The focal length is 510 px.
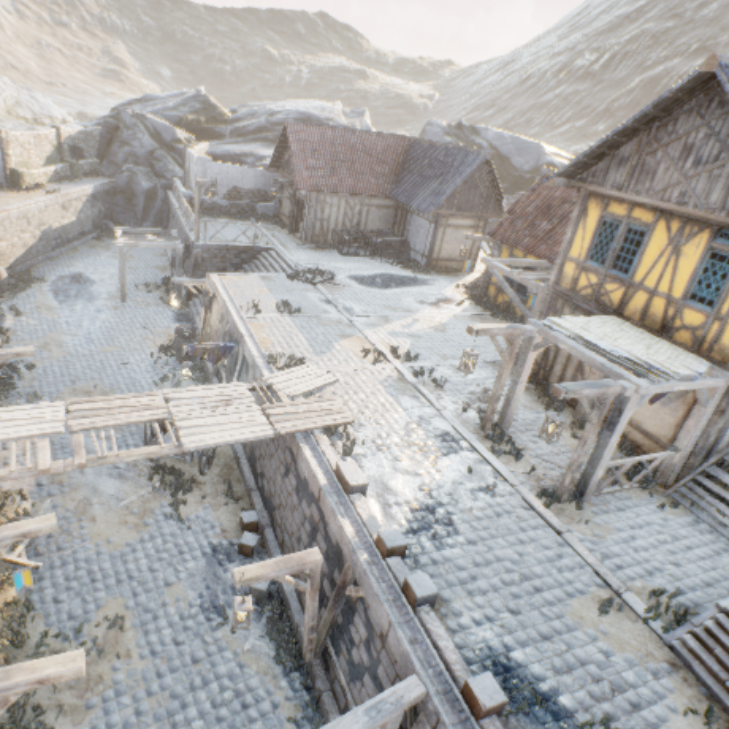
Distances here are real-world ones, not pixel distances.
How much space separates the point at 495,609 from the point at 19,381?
1727cm

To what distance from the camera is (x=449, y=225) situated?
2618cm

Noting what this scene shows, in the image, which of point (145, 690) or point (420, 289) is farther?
point (420, 289)

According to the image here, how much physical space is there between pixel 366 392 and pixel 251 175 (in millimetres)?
21944

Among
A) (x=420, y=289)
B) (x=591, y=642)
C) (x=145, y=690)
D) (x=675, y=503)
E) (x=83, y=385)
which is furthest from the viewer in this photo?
(x=420, y=289)

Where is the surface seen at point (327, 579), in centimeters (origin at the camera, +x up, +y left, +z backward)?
(-435, 80, -1029)

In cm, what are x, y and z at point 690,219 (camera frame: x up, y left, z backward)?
(337, -747, -1239)

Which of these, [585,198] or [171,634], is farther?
[585,198]

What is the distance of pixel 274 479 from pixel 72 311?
52.7 feet

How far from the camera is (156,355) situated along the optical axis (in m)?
20.6

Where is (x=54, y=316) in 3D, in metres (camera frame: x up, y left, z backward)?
(2.23, 14.29, -22.18)

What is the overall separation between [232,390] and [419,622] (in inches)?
279

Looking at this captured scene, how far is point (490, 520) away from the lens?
34.5ft

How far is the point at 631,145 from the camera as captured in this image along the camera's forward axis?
13.3m

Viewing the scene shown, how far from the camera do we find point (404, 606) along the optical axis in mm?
8198

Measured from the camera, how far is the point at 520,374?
13.0m

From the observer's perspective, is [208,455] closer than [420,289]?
Yes

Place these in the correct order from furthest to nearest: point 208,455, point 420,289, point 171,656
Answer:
1. point 420,289
2. point 208,455
3. point 171,656

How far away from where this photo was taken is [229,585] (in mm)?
11692

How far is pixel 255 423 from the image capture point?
1149cm

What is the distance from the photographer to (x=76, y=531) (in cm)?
1213

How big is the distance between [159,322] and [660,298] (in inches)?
787

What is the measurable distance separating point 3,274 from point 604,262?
25.5 meters
